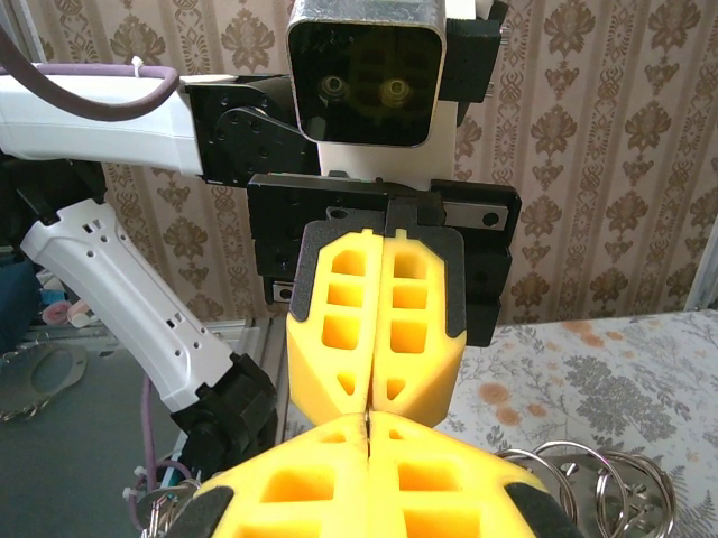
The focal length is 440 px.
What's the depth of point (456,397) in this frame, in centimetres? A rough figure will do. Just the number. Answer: 57
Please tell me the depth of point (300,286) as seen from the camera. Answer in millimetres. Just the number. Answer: 128
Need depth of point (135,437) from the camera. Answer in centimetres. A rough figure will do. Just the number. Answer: 54
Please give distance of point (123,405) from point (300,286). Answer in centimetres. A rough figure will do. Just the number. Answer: 58
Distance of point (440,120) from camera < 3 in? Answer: No
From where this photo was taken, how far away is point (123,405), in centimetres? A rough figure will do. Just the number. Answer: 59
